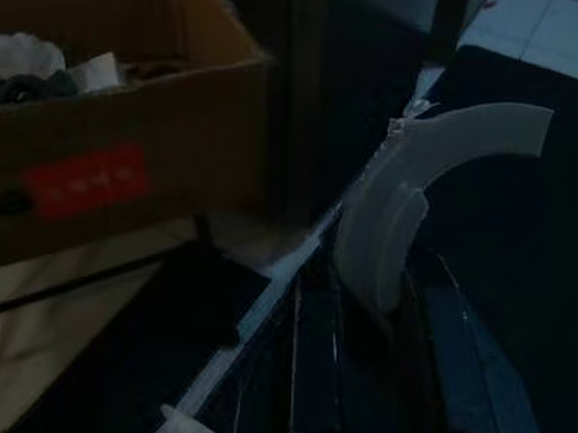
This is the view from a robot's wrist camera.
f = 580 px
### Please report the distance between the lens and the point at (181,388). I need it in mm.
886

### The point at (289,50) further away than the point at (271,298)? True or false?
False

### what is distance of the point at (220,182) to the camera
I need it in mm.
581

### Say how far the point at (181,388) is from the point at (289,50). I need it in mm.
521

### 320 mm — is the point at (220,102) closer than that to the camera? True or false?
False

